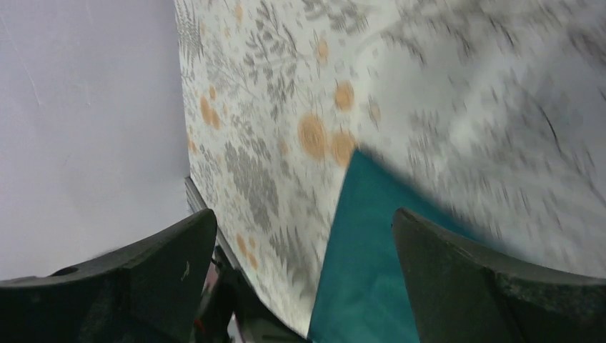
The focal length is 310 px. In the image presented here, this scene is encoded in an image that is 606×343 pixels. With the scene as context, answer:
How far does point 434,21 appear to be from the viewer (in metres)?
0.148

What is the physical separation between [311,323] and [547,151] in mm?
269

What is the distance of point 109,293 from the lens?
6.9 cm

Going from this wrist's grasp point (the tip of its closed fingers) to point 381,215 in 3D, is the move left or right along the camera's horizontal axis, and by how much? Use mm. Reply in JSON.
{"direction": "right", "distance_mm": 52}

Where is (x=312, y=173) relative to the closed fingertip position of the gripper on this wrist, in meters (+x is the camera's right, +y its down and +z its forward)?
(0.007, -0.020, 0.122)

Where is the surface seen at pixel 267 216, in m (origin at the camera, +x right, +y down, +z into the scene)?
(-0.047, 0.051, 0.381)

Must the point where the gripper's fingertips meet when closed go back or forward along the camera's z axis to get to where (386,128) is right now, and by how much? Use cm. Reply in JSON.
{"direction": "forward", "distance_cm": 4.0}

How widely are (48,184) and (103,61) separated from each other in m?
0.262

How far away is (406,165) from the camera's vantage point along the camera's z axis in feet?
0.605

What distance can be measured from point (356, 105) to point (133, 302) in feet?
0.553

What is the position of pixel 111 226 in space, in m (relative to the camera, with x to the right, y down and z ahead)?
(-0.446, 0.119, 0.703)

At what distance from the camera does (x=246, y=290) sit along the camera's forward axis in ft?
1.007

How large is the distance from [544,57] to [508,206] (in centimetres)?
6.4

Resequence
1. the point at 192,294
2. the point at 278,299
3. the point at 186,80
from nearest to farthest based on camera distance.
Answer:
the point at 192,294, the point at 278,299, the point at 186,80

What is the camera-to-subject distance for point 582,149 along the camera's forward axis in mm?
114

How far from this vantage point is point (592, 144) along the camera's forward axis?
0.112 meters

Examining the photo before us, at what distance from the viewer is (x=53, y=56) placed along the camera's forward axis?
0.464 metres

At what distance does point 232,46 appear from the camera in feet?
1.110

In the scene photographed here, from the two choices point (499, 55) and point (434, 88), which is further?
point (434, 88)

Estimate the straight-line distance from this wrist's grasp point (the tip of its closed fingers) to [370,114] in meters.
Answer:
0.086

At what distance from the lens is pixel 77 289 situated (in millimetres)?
60

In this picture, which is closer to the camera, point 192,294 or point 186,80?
point 192,294

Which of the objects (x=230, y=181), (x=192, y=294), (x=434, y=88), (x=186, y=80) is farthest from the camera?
(x=186, y=80)

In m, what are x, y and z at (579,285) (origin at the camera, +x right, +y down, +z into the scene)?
(0.042, 0.017, 0.047)

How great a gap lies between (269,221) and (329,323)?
13.8cm

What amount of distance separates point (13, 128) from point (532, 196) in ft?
2.217

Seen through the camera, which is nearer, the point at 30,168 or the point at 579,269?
the point at 579,269
